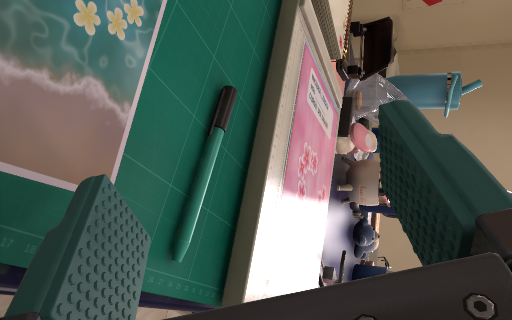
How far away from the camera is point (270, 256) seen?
1.032ft

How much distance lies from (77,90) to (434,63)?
339.2 centimetres

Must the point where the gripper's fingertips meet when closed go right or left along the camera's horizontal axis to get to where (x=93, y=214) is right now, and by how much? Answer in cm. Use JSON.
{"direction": "left", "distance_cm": 4.9}

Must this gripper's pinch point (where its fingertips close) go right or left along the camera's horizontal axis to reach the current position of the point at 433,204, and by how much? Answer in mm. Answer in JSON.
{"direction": "right", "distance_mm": 45}

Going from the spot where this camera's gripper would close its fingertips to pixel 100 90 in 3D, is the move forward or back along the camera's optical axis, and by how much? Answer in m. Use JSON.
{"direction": "forward", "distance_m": 0.036}

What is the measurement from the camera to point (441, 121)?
9.209 feet

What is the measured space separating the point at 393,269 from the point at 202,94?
2.601 m

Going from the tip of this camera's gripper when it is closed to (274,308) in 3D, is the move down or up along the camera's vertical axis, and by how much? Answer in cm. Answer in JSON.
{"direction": "down", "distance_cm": 2.0}

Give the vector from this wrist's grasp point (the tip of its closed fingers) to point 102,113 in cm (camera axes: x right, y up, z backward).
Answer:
(-7.1, 2.9, -3.7)

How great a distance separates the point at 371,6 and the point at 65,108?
310.7 centimetres

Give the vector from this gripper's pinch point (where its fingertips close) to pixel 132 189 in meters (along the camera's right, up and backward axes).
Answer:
(-0.064, -0.009, -0.058)

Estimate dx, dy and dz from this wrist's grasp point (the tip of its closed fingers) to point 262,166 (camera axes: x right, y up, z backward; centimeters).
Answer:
(0.8, 0.2, -17.1)

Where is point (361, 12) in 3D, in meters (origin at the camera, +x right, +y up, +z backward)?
(0.867, 1.212, -2.909)

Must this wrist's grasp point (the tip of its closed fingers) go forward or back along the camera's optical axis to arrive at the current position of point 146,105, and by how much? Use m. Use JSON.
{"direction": "forward", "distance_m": 0.065}

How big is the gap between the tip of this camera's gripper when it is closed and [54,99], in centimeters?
8.9

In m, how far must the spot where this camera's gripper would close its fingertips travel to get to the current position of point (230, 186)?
0.160

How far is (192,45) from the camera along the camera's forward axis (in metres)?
0.232

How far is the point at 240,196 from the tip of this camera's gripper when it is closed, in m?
0.178

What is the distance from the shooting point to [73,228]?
0.345ft

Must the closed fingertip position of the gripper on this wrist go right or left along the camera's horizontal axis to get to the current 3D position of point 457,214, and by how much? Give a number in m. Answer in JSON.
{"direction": "right", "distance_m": 0.046}
